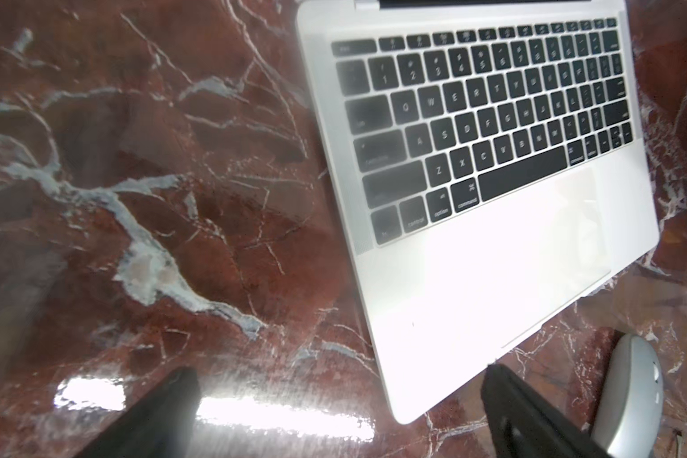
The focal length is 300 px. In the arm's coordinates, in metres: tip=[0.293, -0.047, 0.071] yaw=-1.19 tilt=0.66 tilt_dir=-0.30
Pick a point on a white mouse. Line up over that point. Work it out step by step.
White mouse: pixel (626, 426)
Spot straight below the gripper: (288, 319)
Error right in the picture ~ 0.264 m
Error up in the picture ~ -0.109 m
Picture right, in the arm's axes = (cos(yaw), sin(yaw)) = (cos(-1.19), sin(-1.19)) = (0.372, -0.928)
Picture up, in the arm's axes = (-sin(yaw), cos(yaw)) = (0.928, 0.372)
Move = error right * picture right + error up * picture up = 0.264 * (0.372, -0.928) + (-0.109) * (0.928, 0.372) = (-0.003, -0.286) m
Target = tip + move = (0.293, -0.047) + (-0.003, -0.286) = (0.290, -0.333) m
Distance to move = sqrt((-0.003)**2 + (-0.286)**2) = 0.286 m
Lined up to begin with (within 0.02 m)? 0.286 >= 0.02, so no
